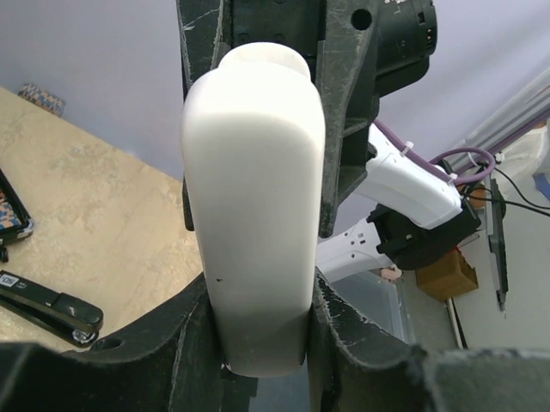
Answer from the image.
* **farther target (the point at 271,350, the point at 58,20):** the point at 58,20
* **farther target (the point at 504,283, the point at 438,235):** the point at 504,283
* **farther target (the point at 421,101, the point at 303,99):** the point at 421,101
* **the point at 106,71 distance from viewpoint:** 681mm
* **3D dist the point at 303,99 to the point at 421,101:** 696mm
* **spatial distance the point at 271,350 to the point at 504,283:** 736mm
